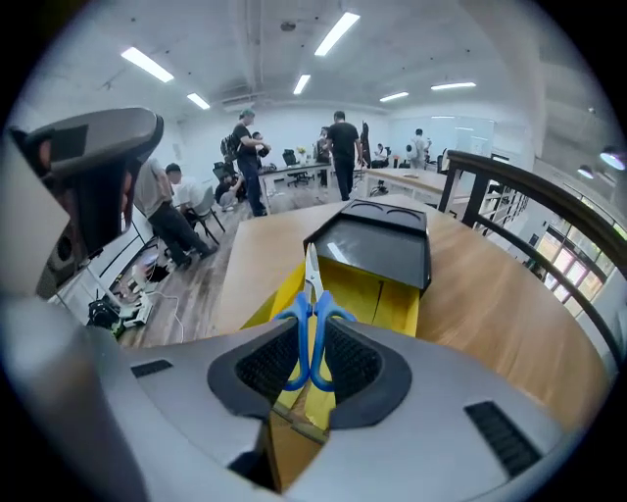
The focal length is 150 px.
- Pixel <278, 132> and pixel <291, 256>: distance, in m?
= 5.61
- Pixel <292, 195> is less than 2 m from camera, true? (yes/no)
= No.
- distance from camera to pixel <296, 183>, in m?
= 4.60
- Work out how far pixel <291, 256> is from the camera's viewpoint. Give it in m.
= 0.35
